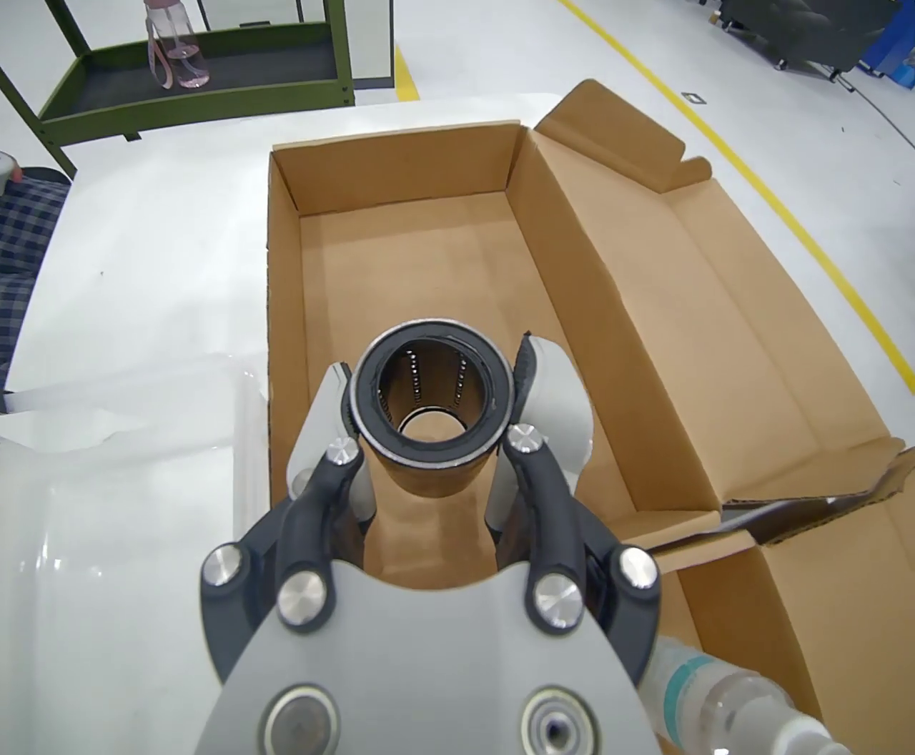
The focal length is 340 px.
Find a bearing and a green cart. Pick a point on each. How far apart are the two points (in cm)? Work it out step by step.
Bearing: at (429, 451), depth: about 9.7 cm
Green cart: at (214, 103), depth: about 66.6 cm
Difference in the image plane: about 71.9 cm
Depth difference = 66.6 - 9.7 = 56.9 cm
Straight-line distance = sqrt(difference in the image plane^2 + depth difference^2) = sqrt(71.9^2 + 56.9^2) = 91.7 cm
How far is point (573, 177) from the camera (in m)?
0.269
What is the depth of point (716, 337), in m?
0.246
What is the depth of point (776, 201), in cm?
135.7
